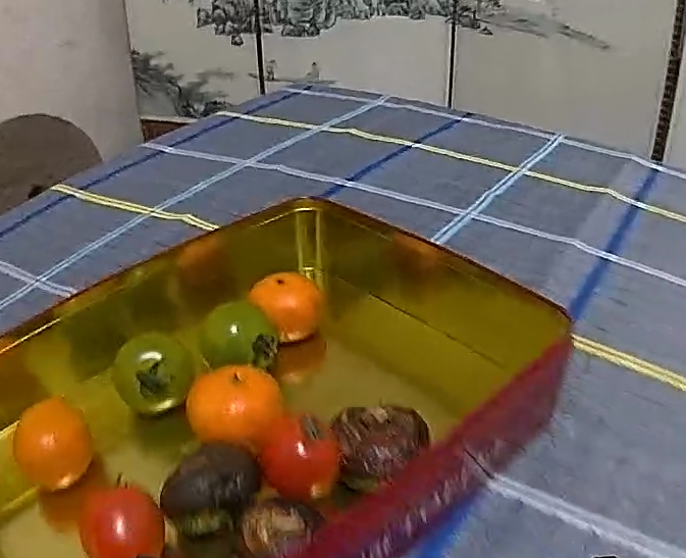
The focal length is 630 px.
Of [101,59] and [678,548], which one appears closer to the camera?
[678,548]

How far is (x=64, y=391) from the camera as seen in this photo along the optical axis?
0.29m

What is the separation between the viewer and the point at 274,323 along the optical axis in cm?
29.8

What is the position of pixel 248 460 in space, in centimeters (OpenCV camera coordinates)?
(-3.5, 6.5, 22.0)

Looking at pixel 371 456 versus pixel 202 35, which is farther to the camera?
pixel 202 35

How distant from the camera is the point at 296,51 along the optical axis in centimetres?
143.4

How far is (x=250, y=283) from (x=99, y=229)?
0.18 metres

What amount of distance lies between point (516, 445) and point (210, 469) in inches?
4.93

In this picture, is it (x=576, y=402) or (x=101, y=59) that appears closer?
(x=576, y=402)

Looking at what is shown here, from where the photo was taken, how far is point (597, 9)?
0.89 metres

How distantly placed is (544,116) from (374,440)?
95.8 centimetres

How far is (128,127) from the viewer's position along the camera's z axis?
6.197 feet

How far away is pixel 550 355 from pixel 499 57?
3.290 ft

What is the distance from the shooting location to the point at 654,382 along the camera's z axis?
0.29 metres

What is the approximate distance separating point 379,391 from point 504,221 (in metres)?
0.21

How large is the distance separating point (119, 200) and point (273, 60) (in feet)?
3.56

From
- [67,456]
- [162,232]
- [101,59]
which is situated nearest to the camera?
[67,456]

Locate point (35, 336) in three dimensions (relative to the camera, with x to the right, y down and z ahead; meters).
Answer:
(-0.144, 0.021, 0.268)

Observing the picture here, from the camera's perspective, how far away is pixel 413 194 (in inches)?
19.07

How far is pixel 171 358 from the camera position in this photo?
0.27 m

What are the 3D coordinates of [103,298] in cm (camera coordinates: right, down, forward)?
(-11.6, 0.6, 29.1)

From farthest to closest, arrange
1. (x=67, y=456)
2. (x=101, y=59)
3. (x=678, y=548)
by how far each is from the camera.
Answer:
1. (x=101, y=59)
2. (x=67, y=456)
3. (x=678, y=548)

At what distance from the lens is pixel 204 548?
8.58 inches
